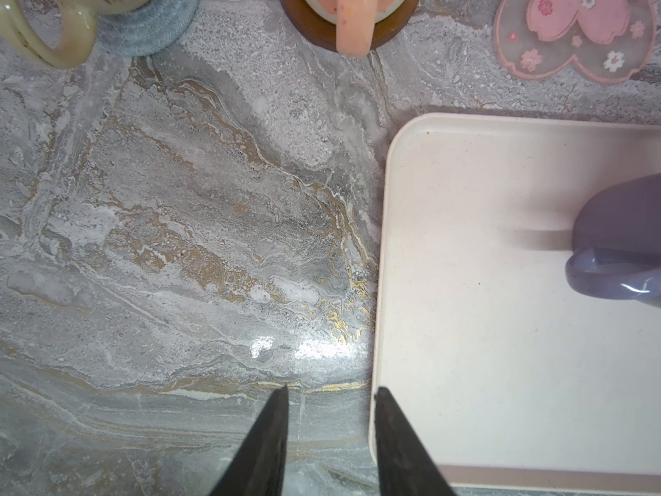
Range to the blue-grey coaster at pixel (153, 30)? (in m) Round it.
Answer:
Somewhere near 0.20 metres.
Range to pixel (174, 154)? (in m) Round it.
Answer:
Somewhere near 0.21 metres.
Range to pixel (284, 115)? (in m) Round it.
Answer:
Somewhere near 0.21 metres.
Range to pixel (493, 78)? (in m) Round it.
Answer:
Somewhere near 0.21 metres.
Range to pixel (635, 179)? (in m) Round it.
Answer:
Somewhere near 0.20 metres.
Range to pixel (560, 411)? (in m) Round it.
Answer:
Somewhere near 0.23 metres.
